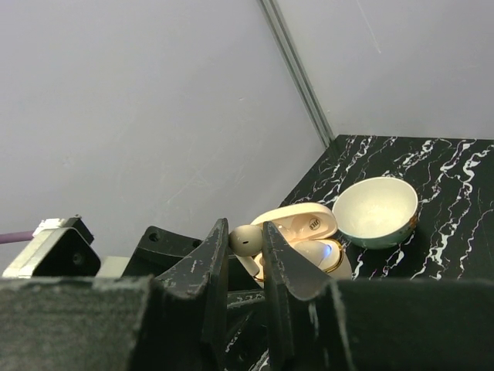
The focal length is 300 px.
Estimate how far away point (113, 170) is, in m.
0.593
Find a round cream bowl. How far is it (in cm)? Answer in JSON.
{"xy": [374, 212], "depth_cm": 60.9}
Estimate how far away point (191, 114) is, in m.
0.672
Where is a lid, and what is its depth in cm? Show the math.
Pixel: (309, 220)
Edges: (290, 206), (298, 241)
Span in the image = sqrt((298 - 290)^2 + (241 - 206)^2) = 36 px
Actual span: about 2.0 cm
Depth = focal length * actual span / span in the image = 300 * 2.0 / 36 = 16.7 cm
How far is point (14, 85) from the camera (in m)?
0.482
